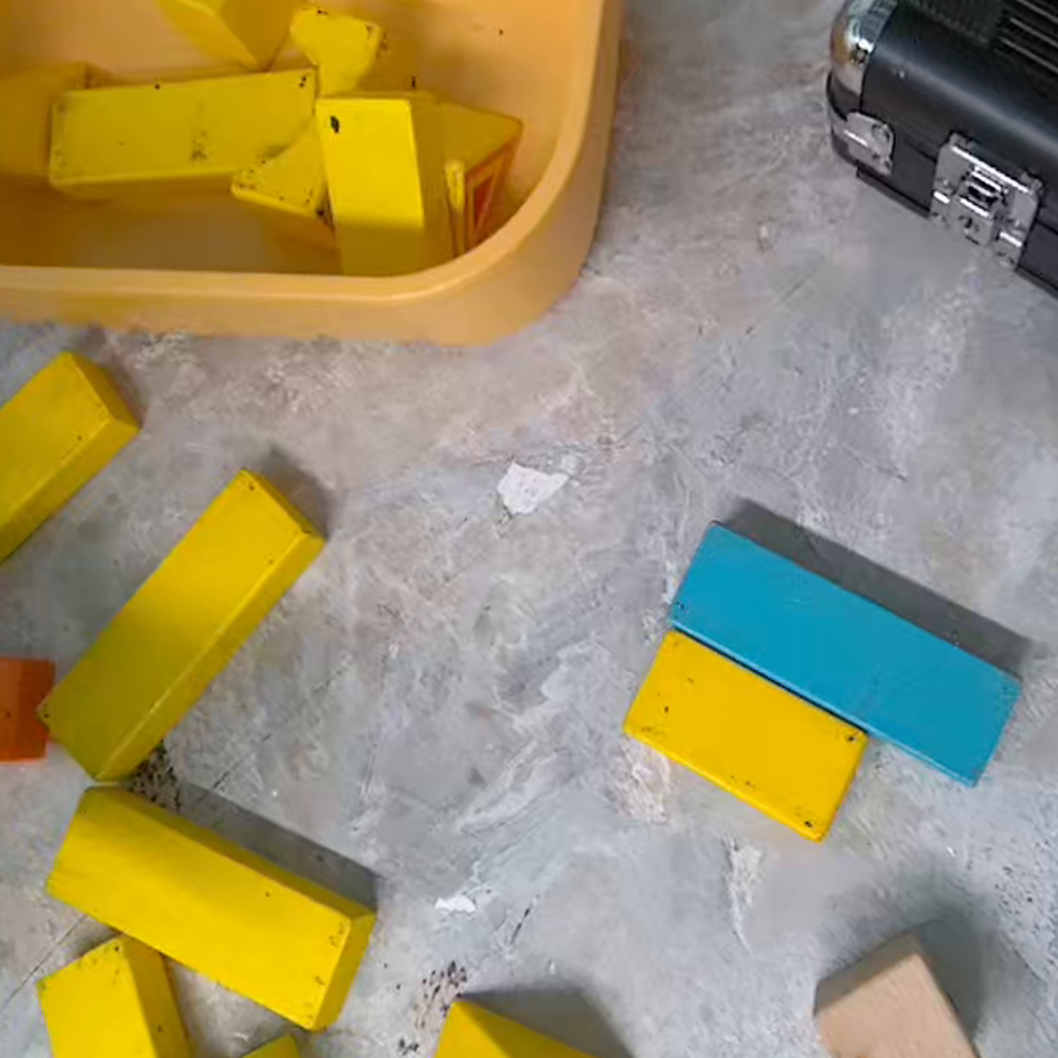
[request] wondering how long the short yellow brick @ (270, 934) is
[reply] 9.2 centimeters or so.
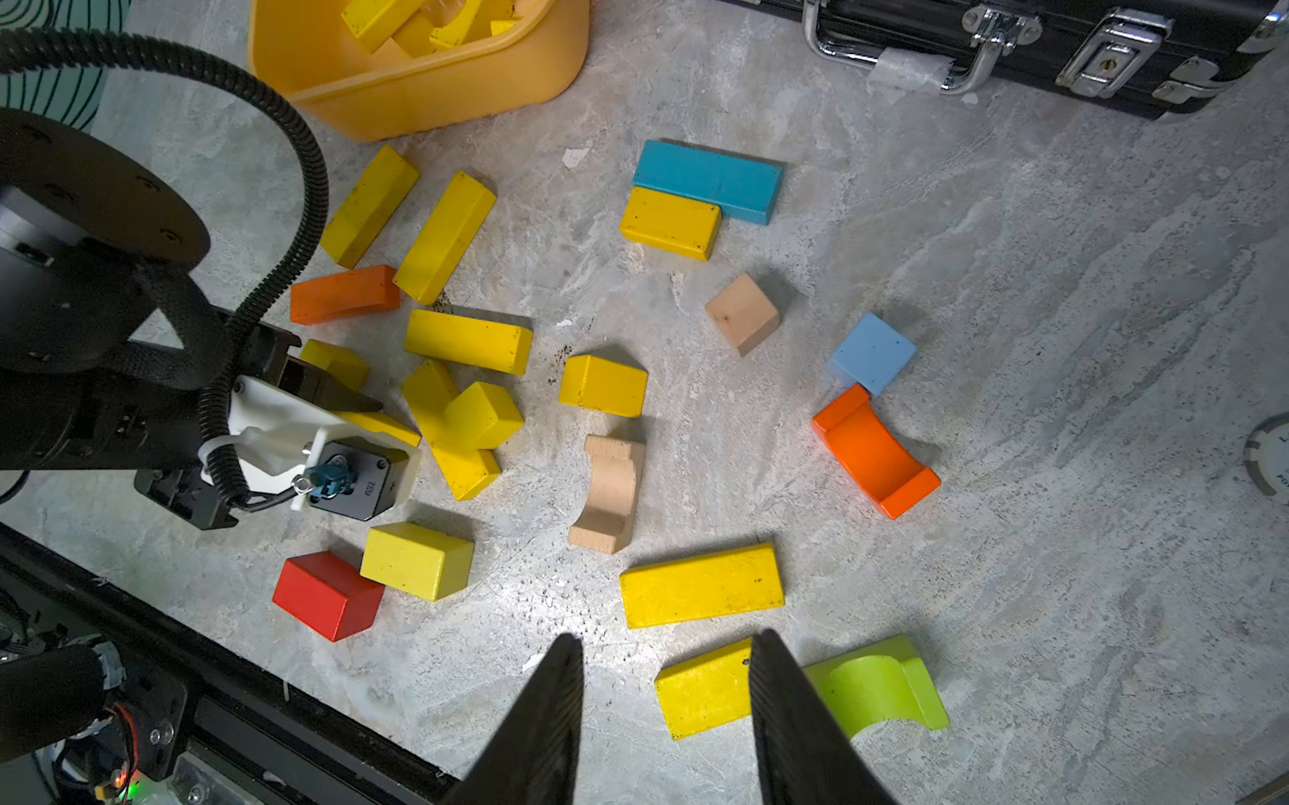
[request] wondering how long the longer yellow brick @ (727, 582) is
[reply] 8.9 centimeters or so.
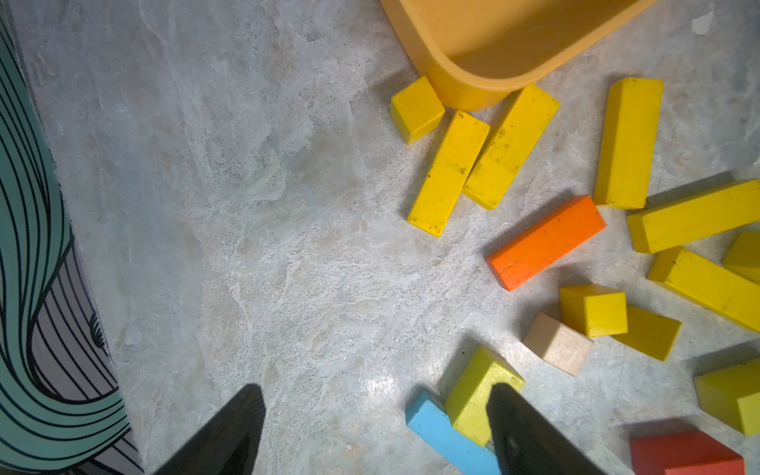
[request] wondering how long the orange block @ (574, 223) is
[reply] 9.1 centimeters or so.
